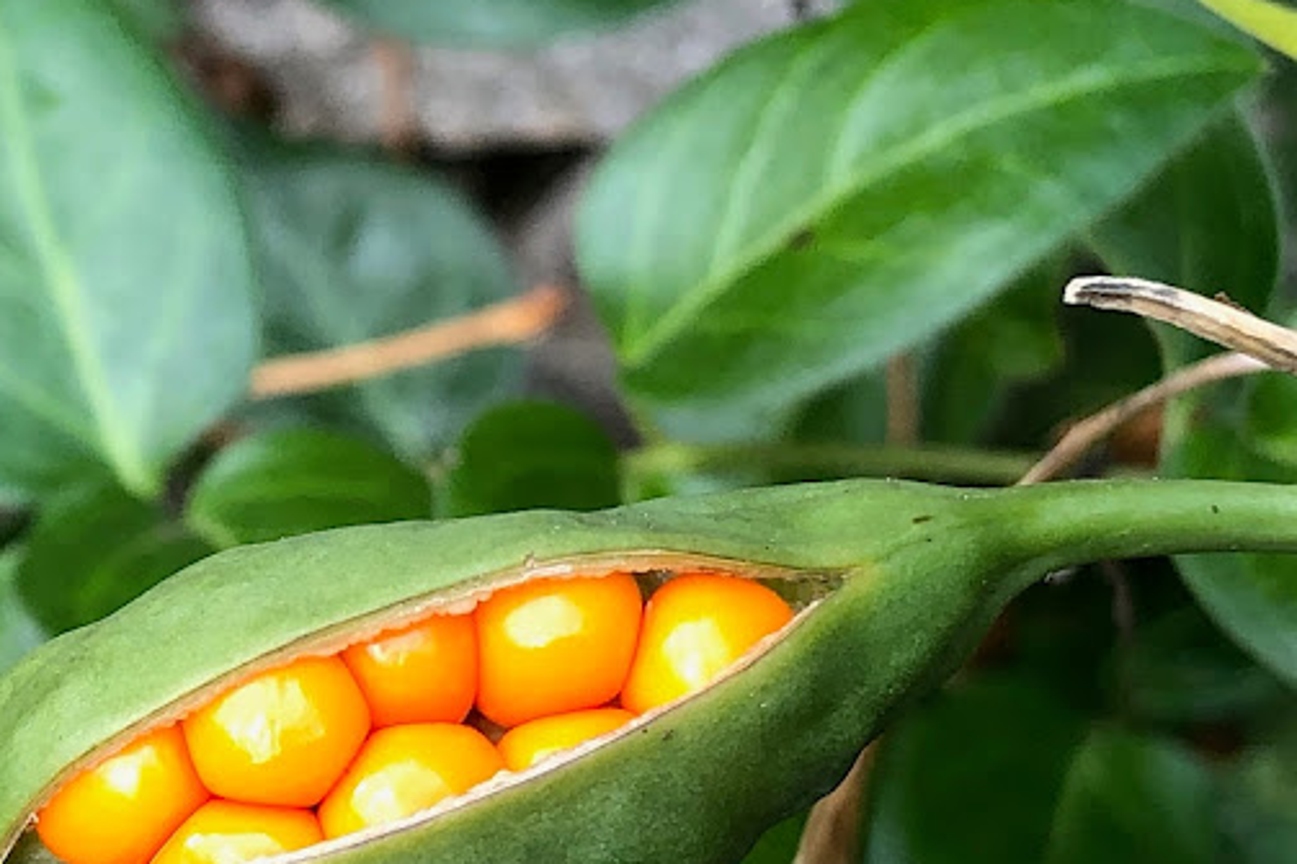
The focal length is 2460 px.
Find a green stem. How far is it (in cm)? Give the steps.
Location: (834, 460)
Edge pixels: (622, 455), (1030, 465)
Span in pixels = sqrt((1030 - 622)^2 + (465 - 455)^2) = 408 px
Real span ≈ 2.8 cm
Distance from the camera = focal length * real span / span in pixels = 2460 * 2.8 / 408 = 16.9 cm
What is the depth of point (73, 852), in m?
0.108
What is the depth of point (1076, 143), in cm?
13.9
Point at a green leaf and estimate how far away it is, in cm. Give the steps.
Location: (872, 186)
Edge pixels: (604, 315), (1208, 32)
Span in pixels = sqrt((1208 - 604)^2 + (315 - 32)^2) = 667 px
Real span ≈ 4.0 cm
Distance from the camera = focal length * real span / span in pixels = 2460 * 4.0 / 667 = 14.8 cm
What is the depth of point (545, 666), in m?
0.109
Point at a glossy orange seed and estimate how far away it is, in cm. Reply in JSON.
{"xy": [279, 733], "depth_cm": 10.7}
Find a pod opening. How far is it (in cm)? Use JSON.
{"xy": [406, 718], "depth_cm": 11.1}
